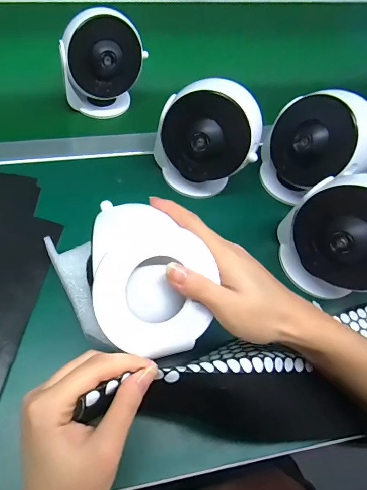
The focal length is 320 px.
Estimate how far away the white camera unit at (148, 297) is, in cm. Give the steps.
Endpoints: (152, 206), (153, 360)
Real size: about 10.8 cm
Size in pixels = sqrt((153 - 152)^2 + (360 - 206)^2) = 154 px
Distance from the camera = focal length * real size / size in pixels = 320 * 10.8 / 154 = 22.4 cm
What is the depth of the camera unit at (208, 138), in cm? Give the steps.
Endpoints: (208, 78), (208, 197)
Real size: about 13.8 cm
Size in pixels = 197 - 78 = 119 px
Distance from the camera = focal length * real size / size in pixels = 320 * 13.8 / 119 = 37.1 cm
